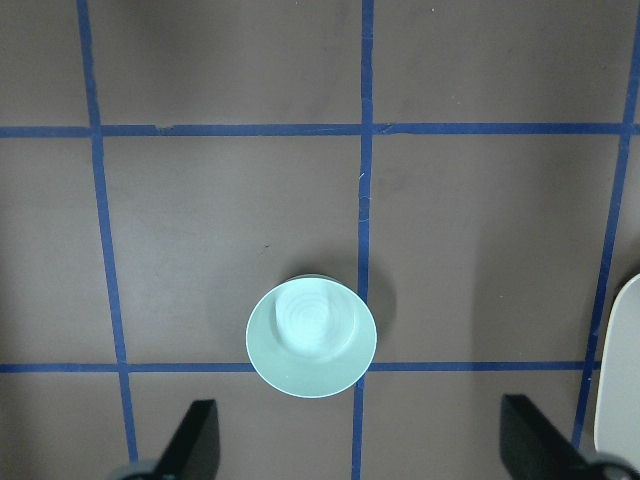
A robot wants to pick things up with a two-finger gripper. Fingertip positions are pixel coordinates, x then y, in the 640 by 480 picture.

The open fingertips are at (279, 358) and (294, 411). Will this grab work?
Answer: No

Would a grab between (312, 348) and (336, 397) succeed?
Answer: Yes

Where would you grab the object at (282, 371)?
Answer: [[309, 347], [328, 399]]

